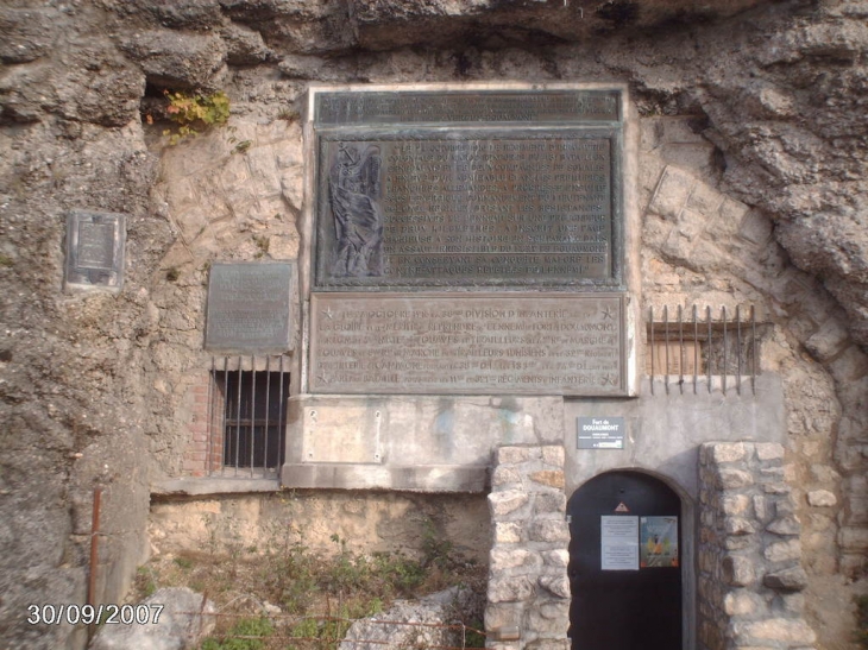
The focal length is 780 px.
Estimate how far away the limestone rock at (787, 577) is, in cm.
507.8
